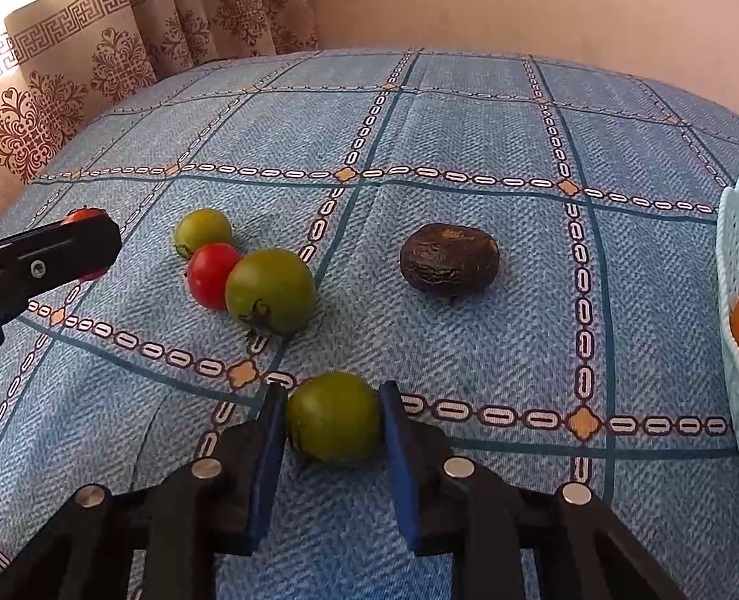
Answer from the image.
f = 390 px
Prompt: Compute the norm of the vector from the round green tomato at (x=270, y=290) to pixel (x=355, y=436). Reply in plain English.
Response: From the round green tomato at (x=270, y=290) to pixel (x=355, y=436) it is 5.9 cm.

Prompt: What's the depth of the round green tomato at (x=270, y=290) in this frame? Reply in plain English.
Response: Relative to the camera, the round green tomato at (x=270, y=290) sits at a depth of 13.6 cm.

Prompt: What's the depth of the wrinkled brown fruit at (x=449, y=258) in this frame? Reply in plain English.
Response: Measured from the camera, the wrinkled brown fruit at (x=449, y=258) is 13.8 cm away.

Prompt: closest to cam between pixel (x=355, y=436) and the bedspread at (x=464, y=140)? Reply in plain English.
Response: Of pixel (x=355, y=436) and the bedspread at (x=464, y=140), the camera is closer to pixel (x=355, y=436).

Prompt: In three-dimensional space, how far apart are pixel (x=362, y=313) and the bedspread at (x=464, y=140)? Reply in plain English.
Response: The 3D distance between pixel (x=362, y=313) and the bedspread at (x=464, y=140) comes to 14.0 cm.

Prompt: Camera-to-pixel (x=362, y=313) range? Reply in plain English.
Response: Pixel (x=362, y=313) sits 15.8 cm from the camera.

